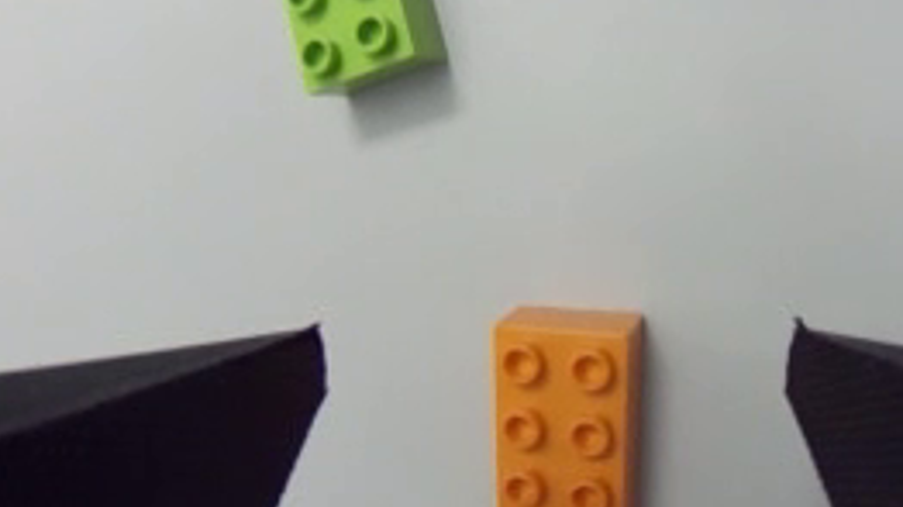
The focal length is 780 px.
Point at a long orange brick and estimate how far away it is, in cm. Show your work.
Position in the image: (570, 439)
Endpoints: (493, 437), (635, 443)
Size in the image = √((635 - 493)² + (443 - 437)²) = 142 px
Real size ≈ 3.2 cm
Distance from the camera = focal length · real size / size in the image = 780 · 3.2 / 142 = 17.6 cm
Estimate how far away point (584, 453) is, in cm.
16.5
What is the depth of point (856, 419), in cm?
9.3
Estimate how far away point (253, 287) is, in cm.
21.5
